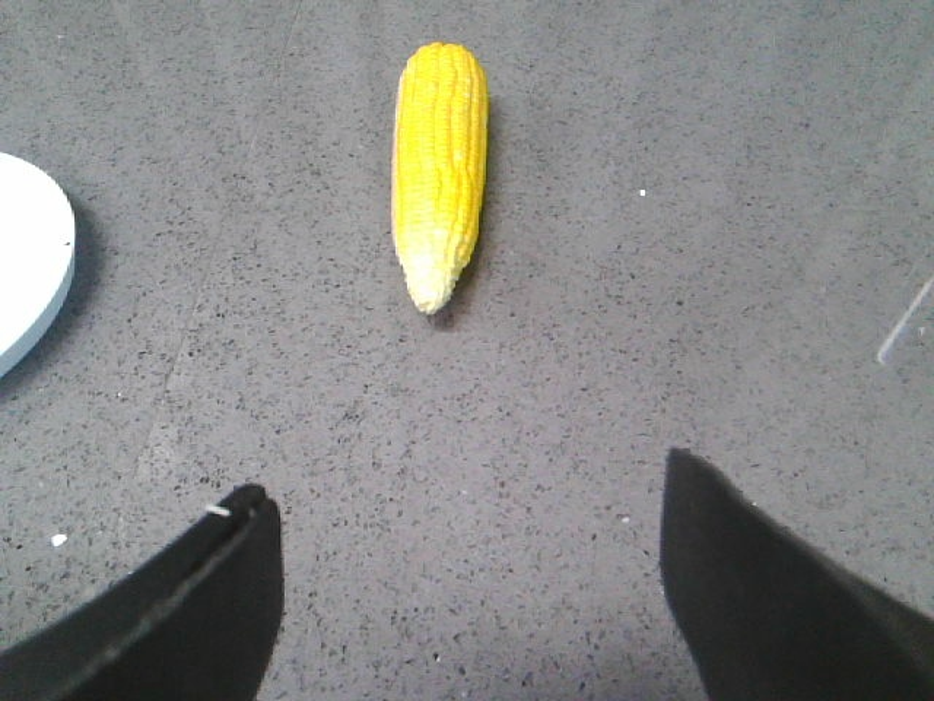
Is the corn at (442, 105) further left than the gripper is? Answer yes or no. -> Yes
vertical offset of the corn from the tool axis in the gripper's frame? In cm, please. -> up by 5.0
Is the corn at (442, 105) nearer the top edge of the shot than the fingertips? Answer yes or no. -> Yes
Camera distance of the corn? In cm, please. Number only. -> 37.6
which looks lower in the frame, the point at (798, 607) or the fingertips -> The point at (798, 607)
